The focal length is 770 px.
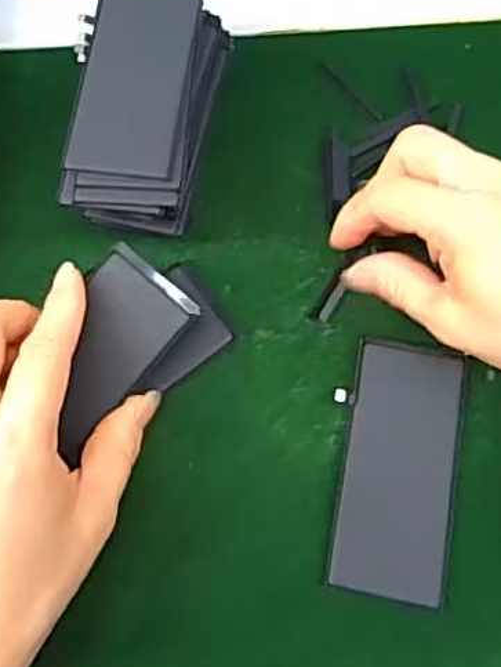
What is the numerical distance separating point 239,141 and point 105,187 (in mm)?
81

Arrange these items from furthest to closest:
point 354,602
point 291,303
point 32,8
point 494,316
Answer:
point 32,8 → point 291,303 → point 354,602 → point 494,316

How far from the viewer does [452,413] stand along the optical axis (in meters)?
0.33

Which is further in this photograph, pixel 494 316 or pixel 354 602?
pixel 354 602

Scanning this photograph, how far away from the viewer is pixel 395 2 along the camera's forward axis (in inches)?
14.72

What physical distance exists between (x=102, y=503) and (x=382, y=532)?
109mm

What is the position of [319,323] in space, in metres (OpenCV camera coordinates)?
(0.030, -0.005, 0.342)

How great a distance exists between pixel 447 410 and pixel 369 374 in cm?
3.5

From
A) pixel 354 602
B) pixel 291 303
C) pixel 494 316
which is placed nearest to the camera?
pixel 494 316

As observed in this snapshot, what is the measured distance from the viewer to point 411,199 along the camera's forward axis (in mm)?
294

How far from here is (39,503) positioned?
0.27 metres

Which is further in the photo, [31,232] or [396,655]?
[31,232]

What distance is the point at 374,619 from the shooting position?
1.024ft

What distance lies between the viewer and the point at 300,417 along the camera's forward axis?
1.091 ft

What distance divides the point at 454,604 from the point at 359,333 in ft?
0.36

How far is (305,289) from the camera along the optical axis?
1.136 feet

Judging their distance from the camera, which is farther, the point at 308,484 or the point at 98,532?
the point at 308,484

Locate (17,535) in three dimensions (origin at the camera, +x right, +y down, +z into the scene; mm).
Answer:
(-75, 64, 263)

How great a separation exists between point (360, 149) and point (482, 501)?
0.527 feet

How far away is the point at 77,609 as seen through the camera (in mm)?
320

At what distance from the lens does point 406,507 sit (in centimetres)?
31.9

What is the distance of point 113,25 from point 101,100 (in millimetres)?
36

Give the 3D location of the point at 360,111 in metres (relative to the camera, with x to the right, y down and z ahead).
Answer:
(0.053, -0.106, 0.359)
